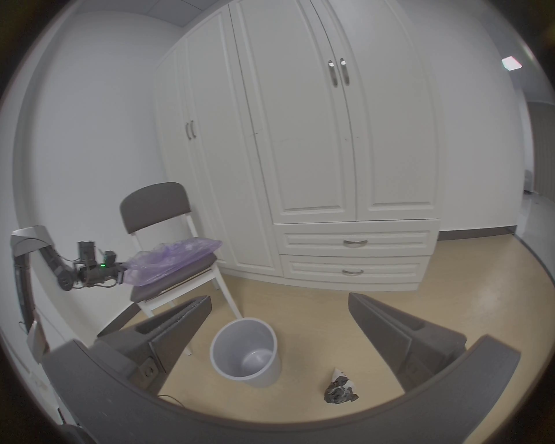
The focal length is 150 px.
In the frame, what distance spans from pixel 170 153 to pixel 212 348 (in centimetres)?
113.5

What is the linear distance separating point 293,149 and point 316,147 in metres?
0.09

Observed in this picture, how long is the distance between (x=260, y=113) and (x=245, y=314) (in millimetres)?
1018

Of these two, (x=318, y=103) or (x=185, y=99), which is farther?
(x=185, y=99)

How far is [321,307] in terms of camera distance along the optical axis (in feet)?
2.38

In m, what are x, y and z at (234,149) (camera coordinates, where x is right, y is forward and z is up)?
(-0.211, 0.669, 0.357)

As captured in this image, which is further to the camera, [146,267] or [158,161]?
[158,161]

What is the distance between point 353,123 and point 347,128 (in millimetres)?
31

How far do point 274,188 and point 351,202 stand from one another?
1.138 feet

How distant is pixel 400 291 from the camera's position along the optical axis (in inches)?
25.66

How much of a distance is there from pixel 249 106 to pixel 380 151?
572mm

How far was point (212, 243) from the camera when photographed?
60.3 cm

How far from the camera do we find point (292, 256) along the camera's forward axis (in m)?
0.80

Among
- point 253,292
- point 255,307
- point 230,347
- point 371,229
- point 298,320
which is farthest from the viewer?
point 253,292

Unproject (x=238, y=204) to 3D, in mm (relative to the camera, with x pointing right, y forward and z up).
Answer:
(-212, 797, 98)

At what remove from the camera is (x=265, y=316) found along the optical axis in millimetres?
742

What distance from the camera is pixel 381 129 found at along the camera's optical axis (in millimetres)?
423

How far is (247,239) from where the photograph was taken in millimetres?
877

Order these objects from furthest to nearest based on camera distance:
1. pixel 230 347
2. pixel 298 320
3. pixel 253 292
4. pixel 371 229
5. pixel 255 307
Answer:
pixel 253 292 > pixel 255 307 > pixel 298 320 > pixel 371 229 > pixel 230 347

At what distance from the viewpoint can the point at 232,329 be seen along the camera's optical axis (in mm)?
478

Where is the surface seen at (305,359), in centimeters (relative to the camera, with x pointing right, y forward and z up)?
(11.7, 48.7, -57.2)

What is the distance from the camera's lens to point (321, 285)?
2.715 ft

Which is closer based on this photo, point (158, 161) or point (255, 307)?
point (255, 307)
